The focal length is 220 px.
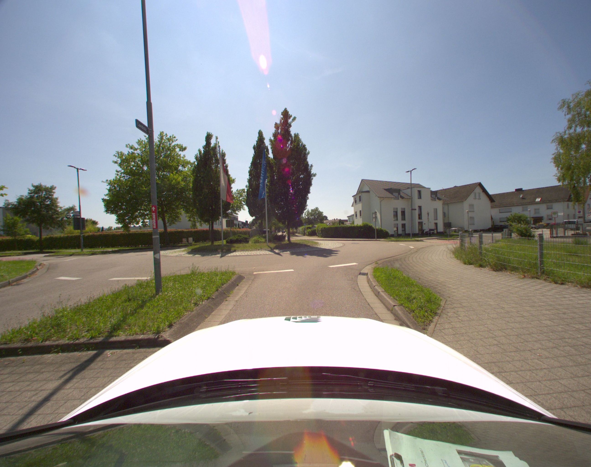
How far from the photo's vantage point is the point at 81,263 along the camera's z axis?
12.9 metres

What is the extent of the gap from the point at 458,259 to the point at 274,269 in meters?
7.59

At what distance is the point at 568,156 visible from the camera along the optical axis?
1677 cm

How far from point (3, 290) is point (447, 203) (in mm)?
61794

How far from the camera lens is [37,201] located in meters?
24.9

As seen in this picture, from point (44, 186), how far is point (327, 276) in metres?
37.1

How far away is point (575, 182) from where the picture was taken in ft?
56.4

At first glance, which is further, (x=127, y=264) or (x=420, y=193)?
(x=420, y=193)

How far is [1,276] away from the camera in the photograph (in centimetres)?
878

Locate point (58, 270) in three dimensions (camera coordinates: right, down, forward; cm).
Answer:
(-1202, 187, 1100)

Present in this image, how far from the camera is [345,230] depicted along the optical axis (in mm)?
35251

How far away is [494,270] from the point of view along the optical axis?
680 cm

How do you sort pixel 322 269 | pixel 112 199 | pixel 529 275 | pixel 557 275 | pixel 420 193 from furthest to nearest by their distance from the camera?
pixel 420 193 → pixel 112 199 → pixel 322 269 → pixel 529 275 → pixel 557 275

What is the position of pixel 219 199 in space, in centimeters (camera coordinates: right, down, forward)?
(-688, -278, 1896)

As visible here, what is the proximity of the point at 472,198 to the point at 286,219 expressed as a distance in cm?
4827

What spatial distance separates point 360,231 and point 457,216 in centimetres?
2933

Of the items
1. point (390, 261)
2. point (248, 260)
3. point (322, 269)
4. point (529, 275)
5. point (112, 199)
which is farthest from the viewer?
point (112, 199)

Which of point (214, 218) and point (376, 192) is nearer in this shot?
point (214, 218)

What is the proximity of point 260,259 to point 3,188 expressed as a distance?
1086 centimetres

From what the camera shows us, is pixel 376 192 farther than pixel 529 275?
Yes

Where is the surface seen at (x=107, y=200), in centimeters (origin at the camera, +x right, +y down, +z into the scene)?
(-2546, -421, 2935)

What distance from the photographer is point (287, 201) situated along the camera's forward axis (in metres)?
18.1

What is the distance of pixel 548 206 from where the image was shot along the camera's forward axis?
194 ft
